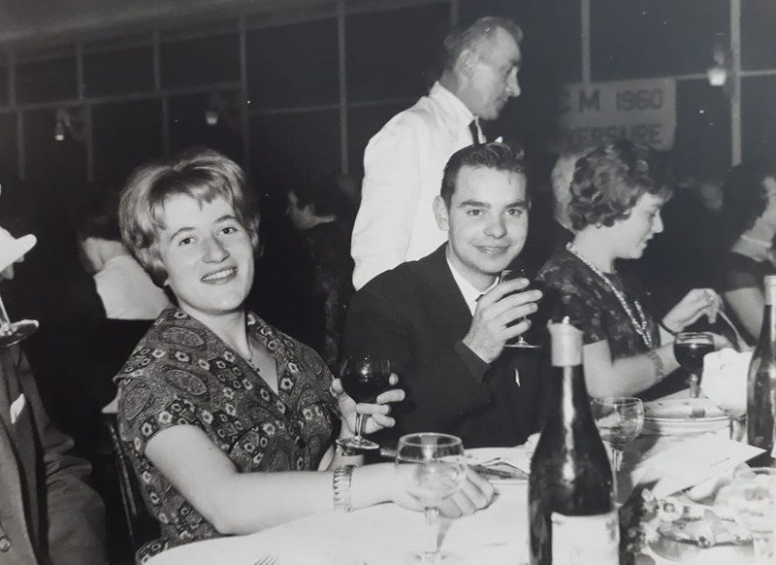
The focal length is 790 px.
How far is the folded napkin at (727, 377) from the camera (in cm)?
165.2
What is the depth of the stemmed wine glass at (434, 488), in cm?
99.6
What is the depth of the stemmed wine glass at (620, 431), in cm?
123.1
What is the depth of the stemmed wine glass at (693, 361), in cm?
165.1
